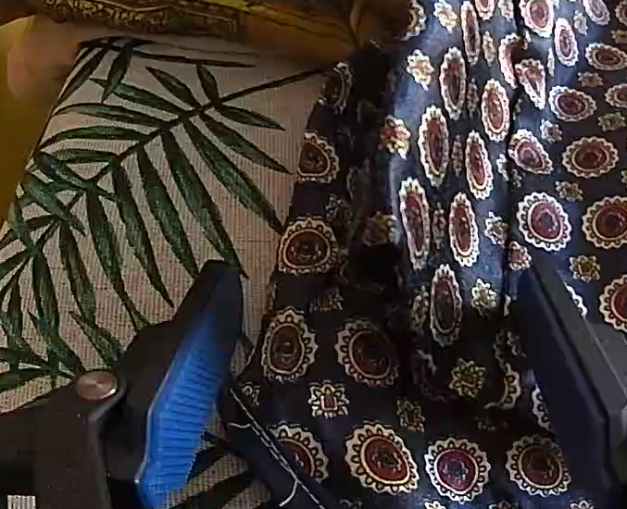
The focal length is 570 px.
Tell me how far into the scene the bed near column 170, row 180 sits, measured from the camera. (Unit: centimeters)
Maybe 14.6 centimeters.
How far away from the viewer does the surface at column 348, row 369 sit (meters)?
0.114 meters.
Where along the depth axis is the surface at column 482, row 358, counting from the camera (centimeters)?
Looks like 11.5 centimeters.
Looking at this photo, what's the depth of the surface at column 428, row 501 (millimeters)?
I'd estimate 101 millimeters.
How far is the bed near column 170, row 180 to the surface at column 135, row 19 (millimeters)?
Somewhere around 51 millimeters.
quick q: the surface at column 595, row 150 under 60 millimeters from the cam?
no
